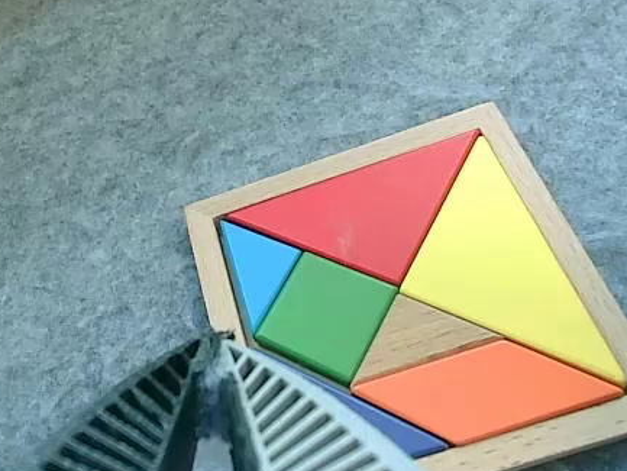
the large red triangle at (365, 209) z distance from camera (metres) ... 0.227
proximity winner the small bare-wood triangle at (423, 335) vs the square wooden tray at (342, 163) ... small bare-wood triangle
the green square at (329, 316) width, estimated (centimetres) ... 3.4
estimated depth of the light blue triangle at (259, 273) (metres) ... 0.225
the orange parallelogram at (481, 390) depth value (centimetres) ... 18.9
